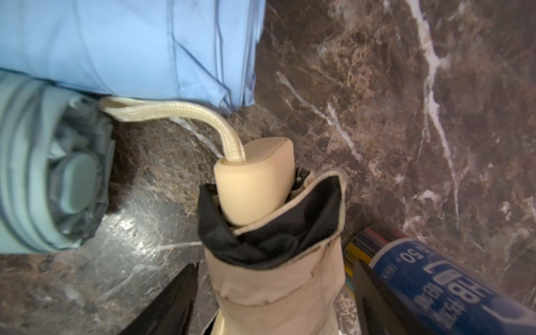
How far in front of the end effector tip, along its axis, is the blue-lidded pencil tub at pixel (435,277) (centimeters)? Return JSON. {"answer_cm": 0.5}
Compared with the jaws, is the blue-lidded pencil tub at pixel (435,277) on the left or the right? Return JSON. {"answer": "right"}
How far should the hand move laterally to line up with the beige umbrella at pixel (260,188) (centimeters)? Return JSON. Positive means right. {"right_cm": -0.7}
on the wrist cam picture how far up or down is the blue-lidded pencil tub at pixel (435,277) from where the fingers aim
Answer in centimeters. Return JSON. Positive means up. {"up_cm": -0.7}
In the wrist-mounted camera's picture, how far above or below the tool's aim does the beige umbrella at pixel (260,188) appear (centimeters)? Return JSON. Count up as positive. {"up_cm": 5.0}
